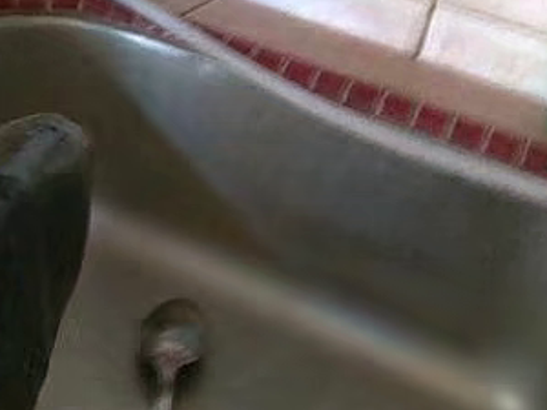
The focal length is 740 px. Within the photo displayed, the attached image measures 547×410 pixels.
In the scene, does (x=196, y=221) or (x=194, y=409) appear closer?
(x=194, y=409)

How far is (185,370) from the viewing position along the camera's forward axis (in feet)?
1.400

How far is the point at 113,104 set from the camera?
1.456 ft

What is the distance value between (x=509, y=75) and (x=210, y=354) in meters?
0.250

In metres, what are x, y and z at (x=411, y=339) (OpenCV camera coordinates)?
(0.081, 0.078, 0.446)

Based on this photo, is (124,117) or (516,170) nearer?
(516,170)

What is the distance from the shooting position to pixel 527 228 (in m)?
0.384

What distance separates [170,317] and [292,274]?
0.079m

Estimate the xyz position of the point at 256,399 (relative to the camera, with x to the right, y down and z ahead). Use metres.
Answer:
(-0.011, 0.107, 0.420)

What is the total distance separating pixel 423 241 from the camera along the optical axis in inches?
16.30

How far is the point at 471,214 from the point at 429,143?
4.4cm

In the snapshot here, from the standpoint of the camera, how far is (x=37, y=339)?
0.263ft

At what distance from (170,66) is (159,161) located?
64 millimetres

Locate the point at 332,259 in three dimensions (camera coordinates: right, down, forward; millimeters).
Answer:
(35, 31, 445)

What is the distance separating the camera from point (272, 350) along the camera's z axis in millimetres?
445

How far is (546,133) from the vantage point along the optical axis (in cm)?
41.0

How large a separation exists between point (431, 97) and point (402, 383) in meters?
0.168

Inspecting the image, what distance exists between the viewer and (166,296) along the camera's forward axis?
46.2cm

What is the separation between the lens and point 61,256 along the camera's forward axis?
0.087m
